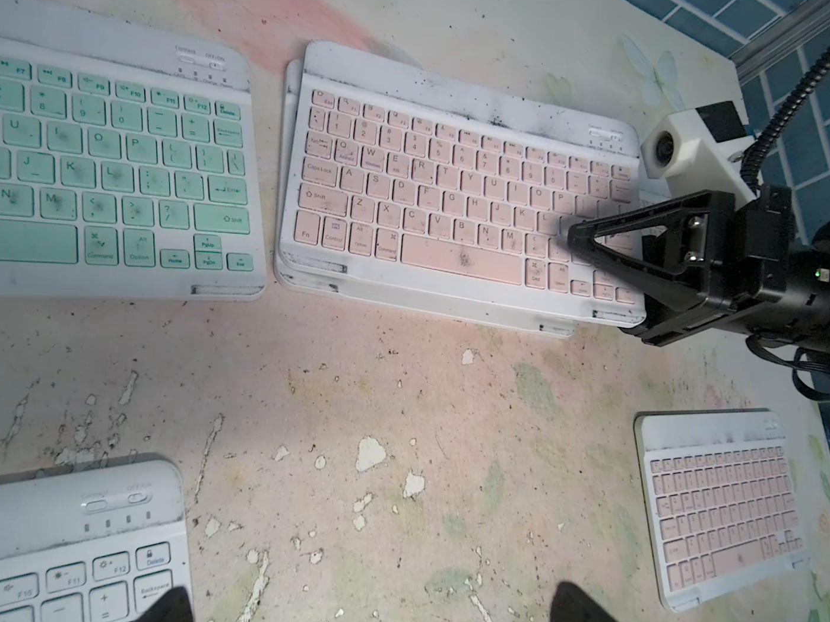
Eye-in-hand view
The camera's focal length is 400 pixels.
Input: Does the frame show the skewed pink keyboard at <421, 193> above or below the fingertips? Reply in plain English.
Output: In the frame, the skewed pink keyboard at <421, 193> is above the fingertips.
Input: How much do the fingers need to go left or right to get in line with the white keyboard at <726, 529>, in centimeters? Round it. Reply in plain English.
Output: The side-to-side move that centers the gripper on the white keyboard at <726, 529> is 32 centimeters right.
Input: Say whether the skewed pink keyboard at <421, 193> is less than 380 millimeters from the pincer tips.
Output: yes
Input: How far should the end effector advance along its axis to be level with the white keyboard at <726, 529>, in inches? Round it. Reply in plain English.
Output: Looking down the gripper's axis, the fingertips are behind the white keyboard at <726, 529> by 8 inches.
